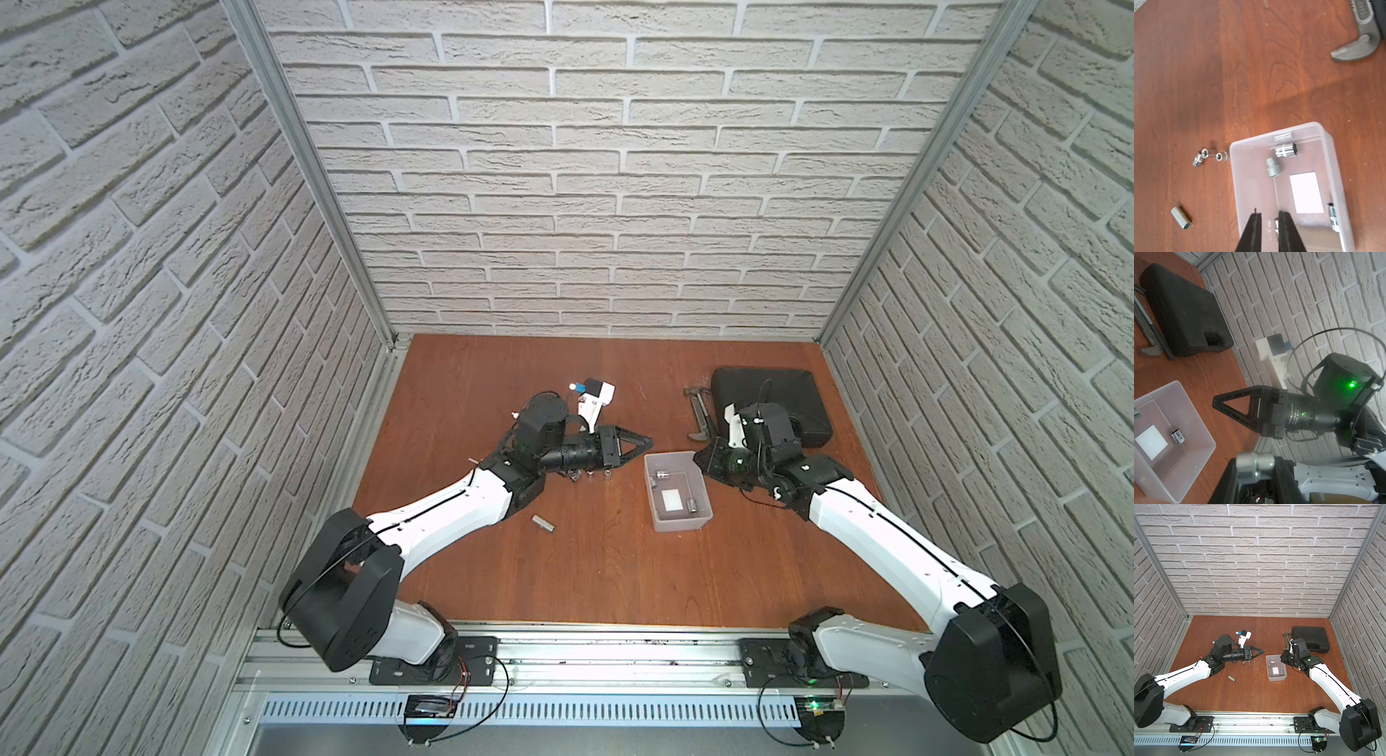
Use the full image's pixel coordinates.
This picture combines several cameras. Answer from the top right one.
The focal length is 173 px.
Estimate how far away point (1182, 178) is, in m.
0.361
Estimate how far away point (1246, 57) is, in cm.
28.6
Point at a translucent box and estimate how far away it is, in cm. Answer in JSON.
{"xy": [1238, 187], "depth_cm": 19.5}
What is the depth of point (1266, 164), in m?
0.243
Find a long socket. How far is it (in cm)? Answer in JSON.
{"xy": [1181, 218], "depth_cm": 34.1}
